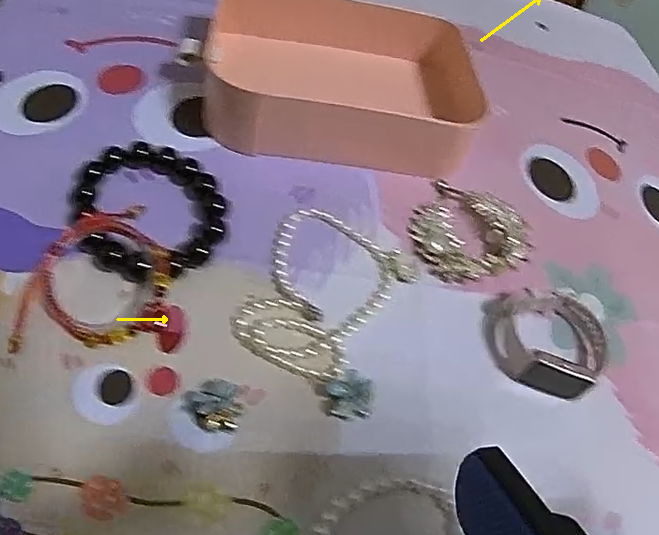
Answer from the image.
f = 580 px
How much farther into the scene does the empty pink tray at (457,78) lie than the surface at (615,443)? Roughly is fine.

113 mm

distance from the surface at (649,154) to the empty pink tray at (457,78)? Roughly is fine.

205 mm

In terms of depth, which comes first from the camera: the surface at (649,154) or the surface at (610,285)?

The surface at (610,285)

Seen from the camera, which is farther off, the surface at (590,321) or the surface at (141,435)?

The surface at (590,321)

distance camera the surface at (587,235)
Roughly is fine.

370 mm

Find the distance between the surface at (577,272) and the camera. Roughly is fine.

347 mm

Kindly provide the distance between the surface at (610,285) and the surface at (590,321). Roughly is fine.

48 mm

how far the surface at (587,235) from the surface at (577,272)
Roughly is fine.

38 mm

